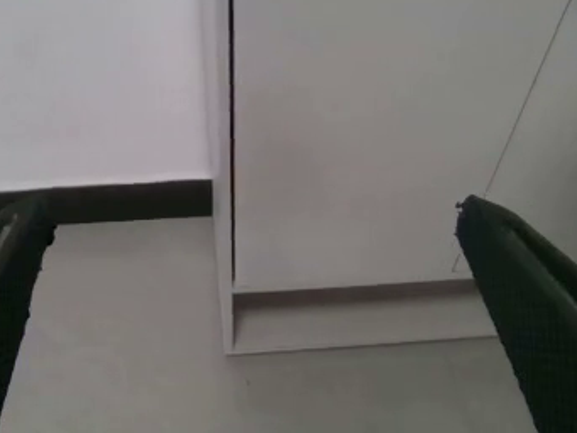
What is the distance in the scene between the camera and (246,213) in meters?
0.495

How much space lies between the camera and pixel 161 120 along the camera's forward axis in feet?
2.288

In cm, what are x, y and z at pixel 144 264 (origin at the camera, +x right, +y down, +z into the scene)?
(-20.0, 6.6, 73.6)

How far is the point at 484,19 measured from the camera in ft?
1.351

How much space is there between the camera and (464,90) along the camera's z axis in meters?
0.449

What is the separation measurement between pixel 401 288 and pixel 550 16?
38.1 centimetres

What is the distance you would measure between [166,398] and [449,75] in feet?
1.447

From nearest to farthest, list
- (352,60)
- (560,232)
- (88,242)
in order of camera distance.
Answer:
(352,60), (560,232), (88,242)

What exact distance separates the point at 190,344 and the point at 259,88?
36.9cm

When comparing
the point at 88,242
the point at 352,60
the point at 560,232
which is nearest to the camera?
the point at 352,60

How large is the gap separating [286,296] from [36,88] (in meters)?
0.399

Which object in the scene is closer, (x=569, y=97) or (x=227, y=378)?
(x=569, y=97)

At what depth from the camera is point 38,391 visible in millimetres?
594

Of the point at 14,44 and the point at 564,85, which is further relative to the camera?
the point at 14,44

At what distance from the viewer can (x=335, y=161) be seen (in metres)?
0.474

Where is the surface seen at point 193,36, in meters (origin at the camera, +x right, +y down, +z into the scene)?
(-0.113, -0.208, 0.634)

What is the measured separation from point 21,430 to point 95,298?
0.186 meters

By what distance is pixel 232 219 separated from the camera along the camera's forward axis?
500 millimetres

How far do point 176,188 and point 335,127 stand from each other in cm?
37.3

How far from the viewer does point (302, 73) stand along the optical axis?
41.1 centimetres

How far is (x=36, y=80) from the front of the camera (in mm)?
628

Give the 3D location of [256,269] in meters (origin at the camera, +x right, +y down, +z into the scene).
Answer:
(-0.035, 0.053, 0.549)

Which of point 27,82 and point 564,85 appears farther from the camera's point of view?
point 27,82
